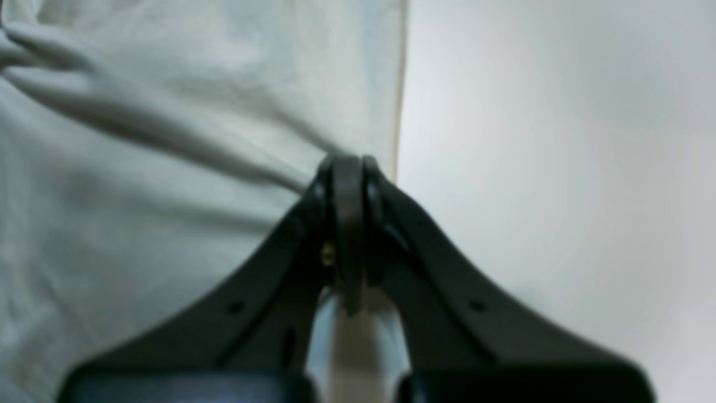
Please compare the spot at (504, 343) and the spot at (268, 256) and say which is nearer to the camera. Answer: spot at (504, 343)
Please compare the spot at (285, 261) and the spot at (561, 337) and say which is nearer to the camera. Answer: spot at (561, 337)
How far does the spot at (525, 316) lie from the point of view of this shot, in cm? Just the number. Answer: 5.6
